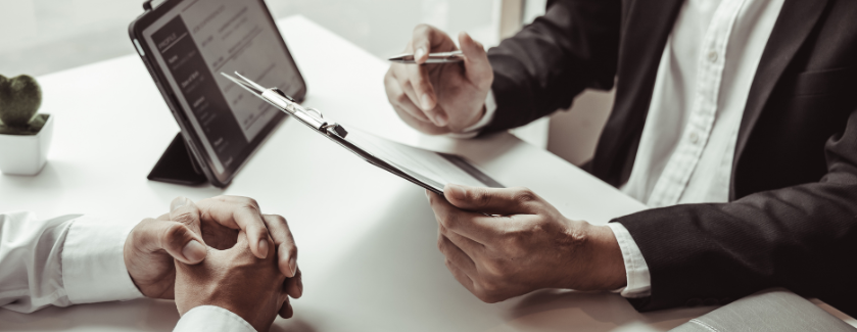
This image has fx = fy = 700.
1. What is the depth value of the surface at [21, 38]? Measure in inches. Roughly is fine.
46in from the camera.
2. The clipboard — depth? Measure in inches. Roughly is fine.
About 26in.
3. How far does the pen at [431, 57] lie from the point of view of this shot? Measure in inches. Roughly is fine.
That's 32in.
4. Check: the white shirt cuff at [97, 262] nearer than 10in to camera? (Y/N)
N
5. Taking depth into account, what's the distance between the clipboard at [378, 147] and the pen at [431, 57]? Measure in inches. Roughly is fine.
Around 8in, point to point.
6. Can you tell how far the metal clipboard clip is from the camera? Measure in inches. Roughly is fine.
The metal clipboard clip sits about 24in away.
